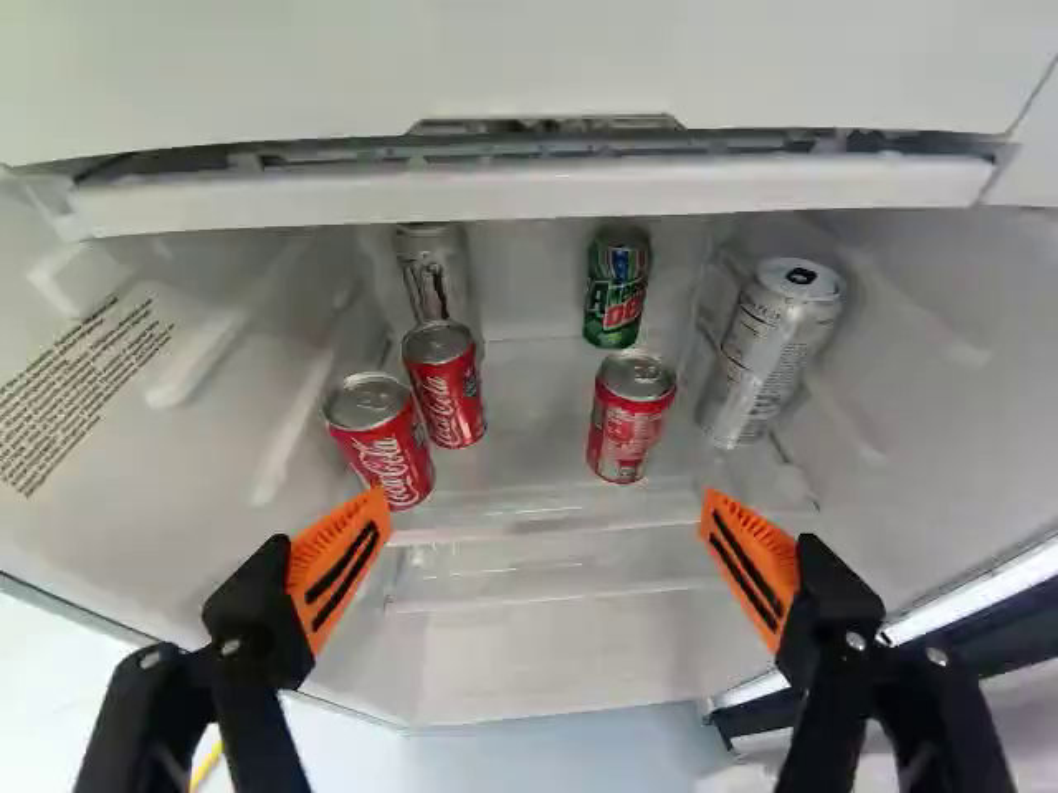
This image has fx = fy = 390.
Suppose the tall silver can at pixel <771, 354> is rotated so it points at the slim silver can at pixel <435, 275>. Does it then point left or right in the camera's view? Answer: left
Would nudging the green can at pixel <615, 289> leftward in the camera's view give it more room from the slim silver can at pixel <435, 275>? Answer: no
